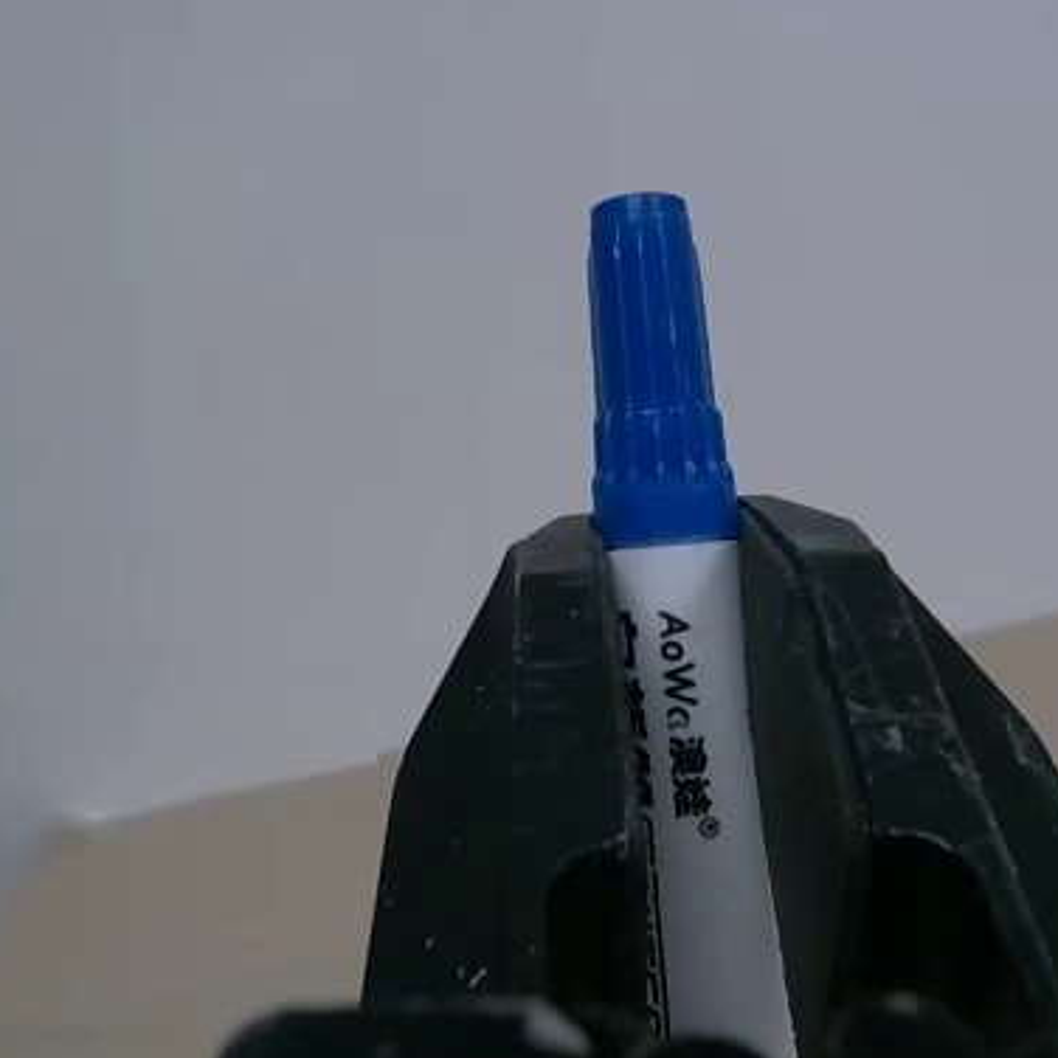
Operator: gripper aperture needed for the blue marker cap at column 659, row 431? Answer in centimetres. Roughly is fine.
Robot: 1 cm
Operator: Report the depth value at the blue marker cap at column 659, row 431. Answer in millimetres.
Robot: 97 mm
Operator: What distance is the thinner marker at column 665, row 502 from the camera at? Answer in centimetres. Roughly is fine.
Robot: 10 cm
